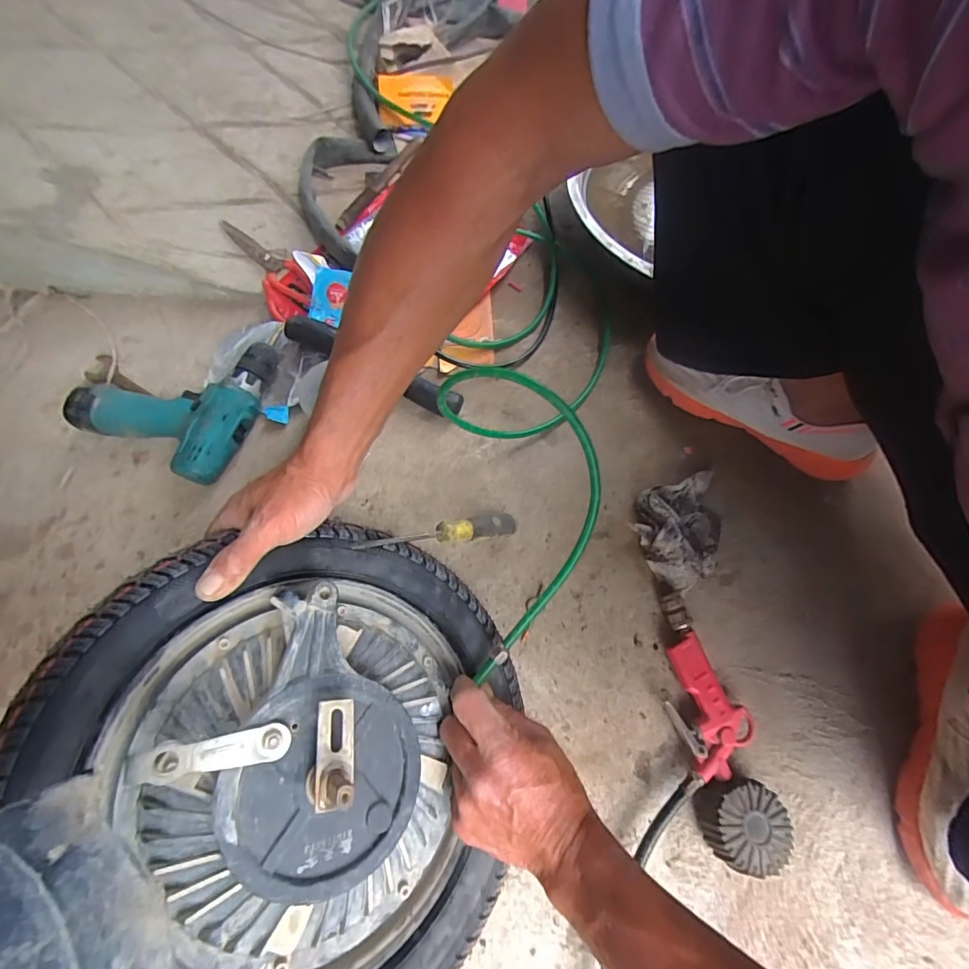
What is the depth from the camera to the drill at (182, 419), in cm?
58.1
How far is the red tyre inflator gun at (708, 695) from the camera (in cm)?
47.7
